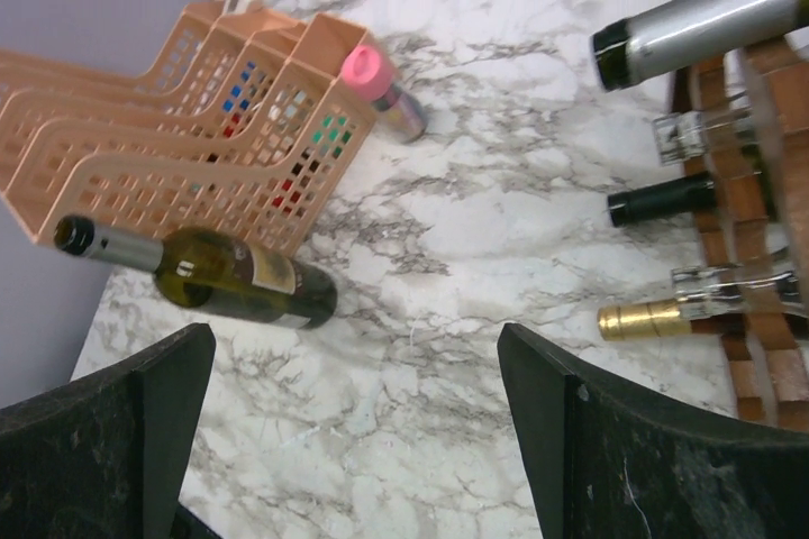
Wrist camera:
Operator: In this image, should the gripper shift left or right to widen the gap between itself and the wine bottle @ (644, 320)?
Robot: left
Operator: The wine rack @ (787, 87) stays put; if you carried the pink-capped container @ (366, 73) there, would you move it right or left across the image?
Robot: right
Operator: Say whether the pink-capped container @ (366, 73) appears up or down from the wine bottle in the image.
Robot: up
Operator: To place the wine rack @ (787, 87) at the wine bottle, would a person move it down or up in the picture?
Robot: down
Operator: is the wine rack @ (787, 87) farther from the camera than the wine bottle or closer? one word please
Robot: closer
